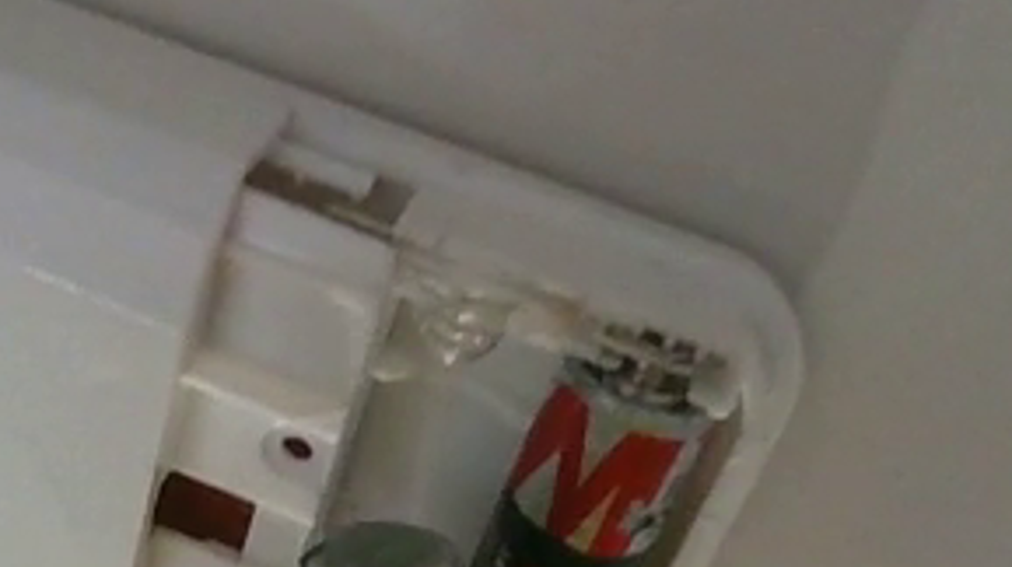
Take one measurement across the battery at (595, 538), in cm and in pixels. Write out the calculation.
Physical span ≈ 1.0 cm
Edge pixels: (501, 499), (650, 562)
Span in pixels = √((650 - 501)² + (562 - 499)²) = 162 px
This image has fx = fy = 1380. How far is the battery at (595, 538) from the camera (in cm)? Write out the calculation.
Depth = focal length × physical span / span in pixels = 1380 × 1.0 / 162 = 8.5 cm
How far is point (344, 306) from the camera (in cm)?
8.3
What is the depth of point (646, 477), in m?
0.08
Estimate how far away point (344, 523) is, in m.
0.10
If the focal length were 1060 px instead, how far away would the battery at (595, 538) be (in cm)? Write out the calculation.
Depth = focal length × physical span / span in pixels = 1060 × 1.0 / 162 = 6.5 cm
